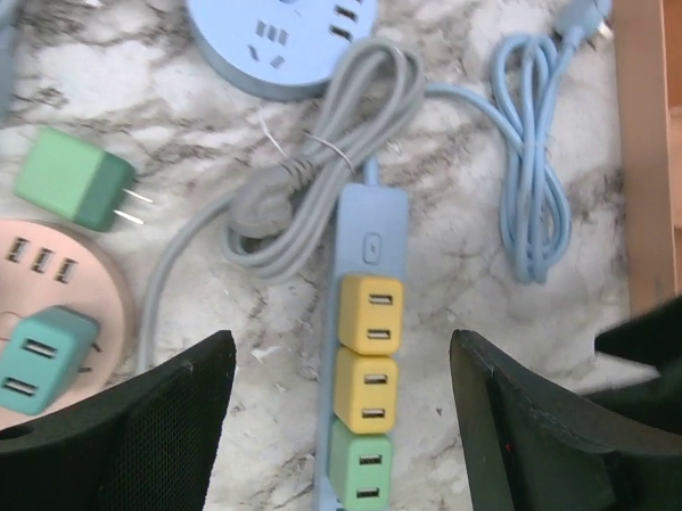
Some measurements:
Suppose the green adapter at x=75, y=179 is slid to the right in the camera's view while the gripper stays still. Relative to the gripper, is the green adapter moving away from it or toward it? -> toward it
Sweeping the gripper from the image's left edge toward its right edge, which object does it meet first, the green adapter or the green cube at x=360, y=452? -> the green adapter
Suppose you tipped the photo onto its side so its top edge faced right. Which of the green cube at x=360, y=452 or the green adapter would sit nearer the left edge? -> the green cube
